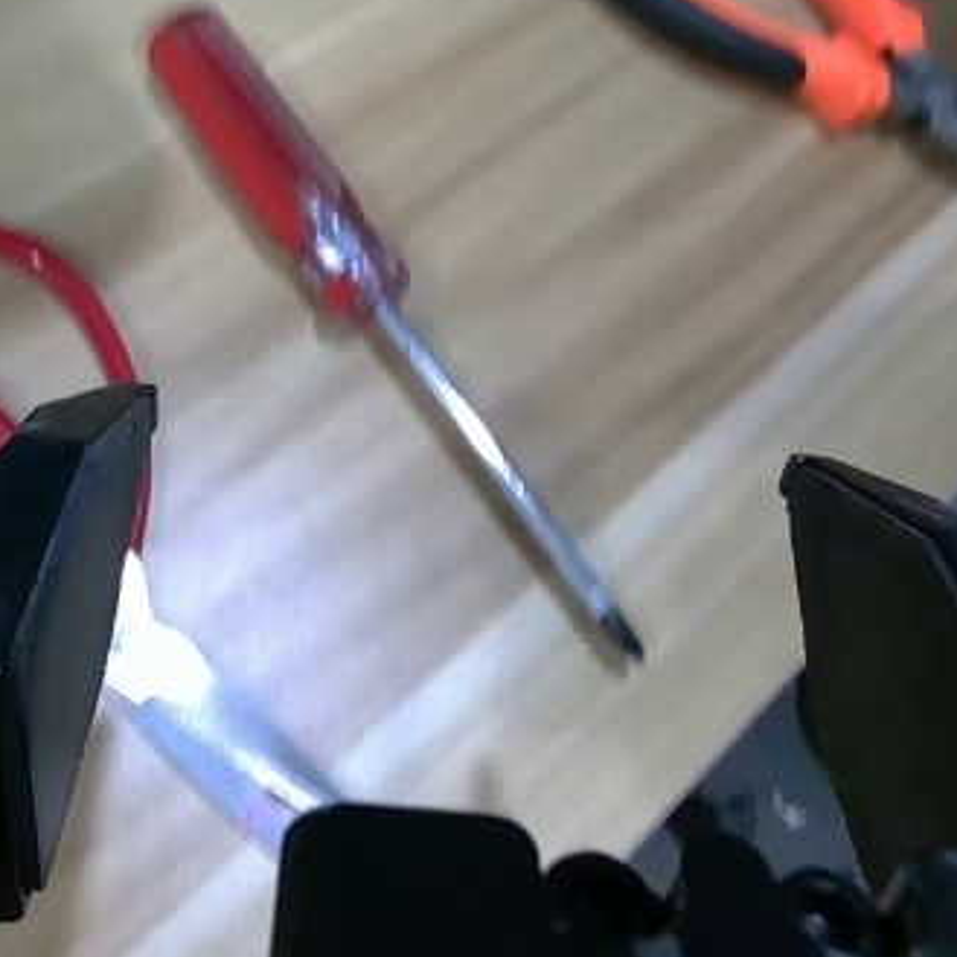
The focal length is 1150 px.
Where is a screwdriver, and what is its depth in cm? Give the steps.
Position in the image: (207, 71)
Endpoints: (167, 21), (641, 654)
Apparent size = sqrt((641 - 167)**2 + (654 - 21)**2) = 791 px
Actual size ~ 18.1 cm
Depth = focal length * actual size / apparent size = 1150 * 18.1 / 791 = 26.3 cm
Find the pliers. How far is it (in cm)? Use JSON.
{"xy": [859, 77], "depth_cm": 30.7}
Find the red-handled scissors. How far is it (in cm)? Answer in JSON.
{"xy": [207, 731], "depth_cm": 22.6}
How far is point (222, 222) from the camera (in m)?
0.278
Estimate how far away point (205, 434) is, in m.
0.256
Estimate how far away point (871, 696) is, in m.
0.105
